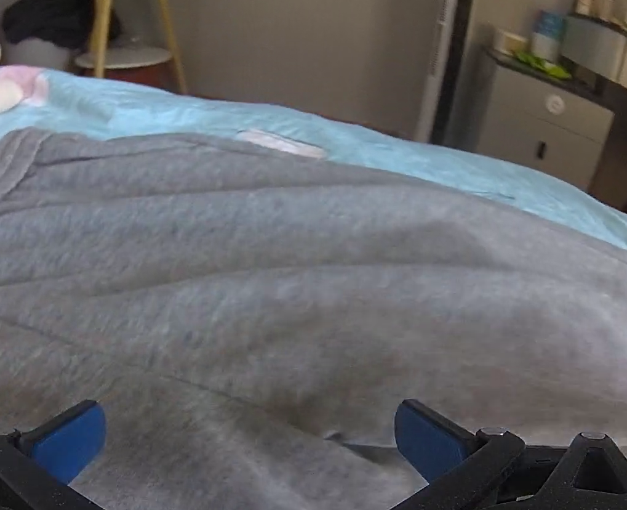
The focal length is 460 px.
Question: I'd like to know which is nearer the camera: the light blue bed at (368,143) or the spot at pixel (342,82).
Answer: the light blue bed at (368,143)

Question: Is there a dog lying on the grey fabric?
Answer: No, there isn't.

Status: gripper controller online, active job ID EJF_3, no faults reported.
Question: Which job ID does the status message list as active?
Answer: The active job ID is EJF_3.

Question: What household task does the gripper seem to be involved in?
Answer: Handling or folding a grey garment

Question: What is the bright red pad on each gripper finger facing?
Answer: The pads are blue, not red; they face each other.

